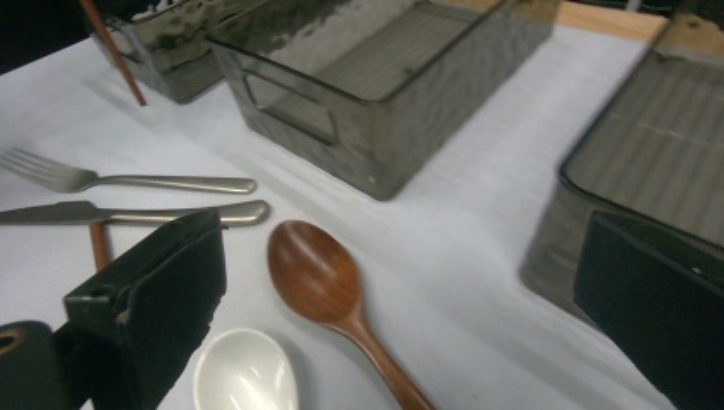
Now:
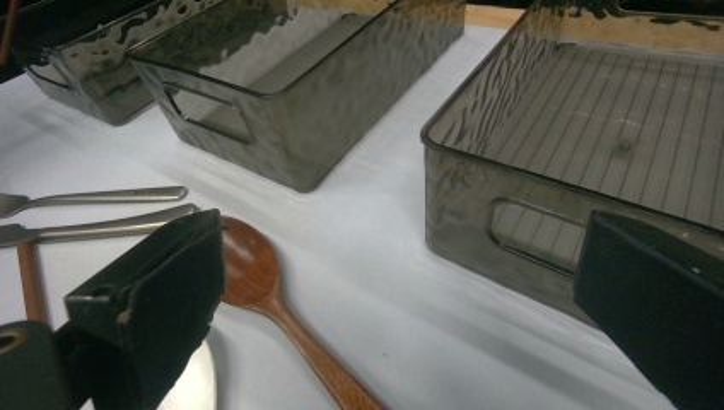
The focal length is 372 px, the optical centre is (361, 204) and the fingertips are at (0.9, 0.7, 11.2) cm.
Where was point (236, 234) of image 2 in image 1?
[315, 244]
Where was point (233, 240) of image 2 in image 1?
[311, 249]
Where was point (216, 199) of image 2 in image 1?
[286, 197]
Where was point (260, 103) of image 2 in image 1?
[357, 109]
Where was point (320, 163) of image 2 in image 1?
[402, 171]
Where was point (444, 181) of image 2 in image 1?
[571, 224]
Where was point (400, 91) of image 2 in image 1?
[484, 96]
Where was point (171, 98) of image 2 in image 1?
[248, 86]
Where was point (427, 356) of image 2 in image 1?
[522, 405]
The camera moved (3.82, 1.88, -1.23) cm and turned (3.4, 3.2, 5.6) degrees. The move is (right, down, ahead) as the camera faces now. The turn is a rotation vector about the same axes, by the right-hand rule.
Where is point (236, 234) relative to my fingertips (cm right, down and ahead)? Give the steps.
Match in image 1: (315, 244)
Lens distortion: small
Corrected for the turn = (315, 244) rotated by (-3.4, -3.2, -5.6) degrees = (299, 272)
Parallax in x = 299 − 236 = 63 px
Pixels from centre = 299 − 361 = -62 px
Depth = (focal length × move right − pixels from centre × move ahead) / parallax = (372 × 3.82 − (-62) × (-1.23)) / 63 = (1421.04 − 76.26) / 63 = 1344.78 / 63 = 21.3 cm
Right of the camera = (x − centre x) × depth / focal length = (236 − 361) × 21.3 / 372 = -7.2 cm
Down from the camera = (y − centre y) × depth / focal length = (234 − 204) × 21.3 / 372 = 1.7 cm
From the fingertips = (right, down, depth) − fingertips = (-7.2, 1.7, 21.3) − (0.9, 0.7, 11.2) = (-8.1, 1.0, 10.1) cm
Between the fingers? no
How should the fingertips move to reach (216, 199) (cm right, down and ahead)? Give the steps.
Match in image 1: (286, 197)
Lens distortion: small
Corrected for the turn = (286, 197) rotated by (-3.4, -3.2, -5.6) degrees = (265, 228)
Parallax in x = 265 − 216 = 49 px
Pixels from centre = 265 − 361 = -96 px
Depth = (focal length × move right − pixels from centre × move ahead) / parallax = (372 × 3.82 − (-96) × (-1.23)) / 49 = (1421.04 − 118.08) / 49 = 1302.96 / 49 = 26.6 cm
Right of the camera = (x − centre x) × depth / focal length = (216 − 361) × 26.6 / 372 = -10.4 cm
Down from the camera = (y − centre y) × depth / focal length = (199 − 204) × 26.6 / 372 = -0.4 cm
From the fingertips = (right, down, depth) − fingertips = (-10.4, -0.4, 26.6) − (0.9, 0.7, 11.2) = (-11.3, -1.1, 15.4) cm
Between the fingers? no
